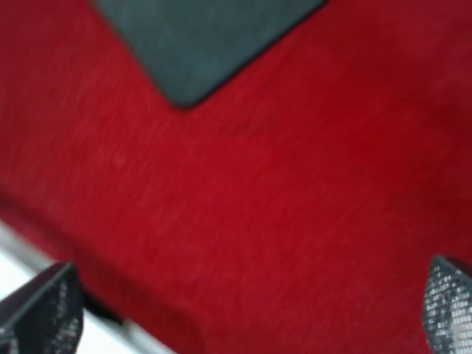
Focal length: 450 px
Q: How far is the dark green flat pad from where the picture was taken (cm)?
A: Around 37.5 cm
